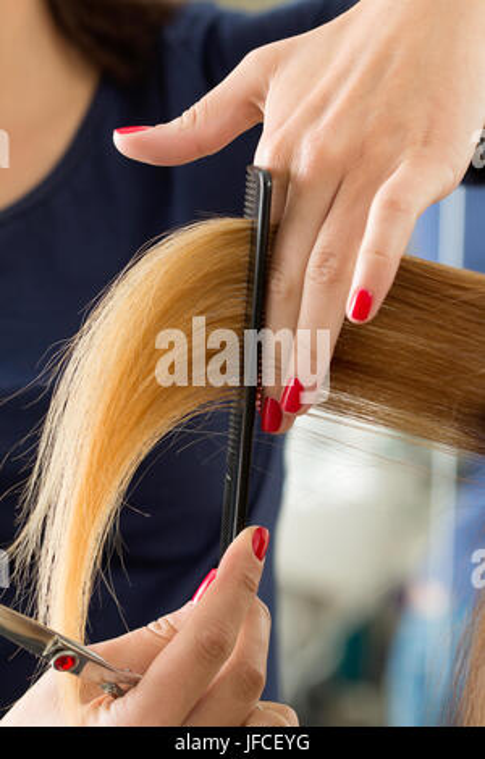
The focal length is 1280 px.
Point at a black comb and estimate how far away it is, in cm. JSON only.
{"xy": [246, 360], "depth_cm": 45.5}
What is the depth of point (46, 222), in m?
0.600
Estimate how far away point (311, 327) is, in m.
0.444
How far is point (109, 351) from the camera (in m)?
0.432
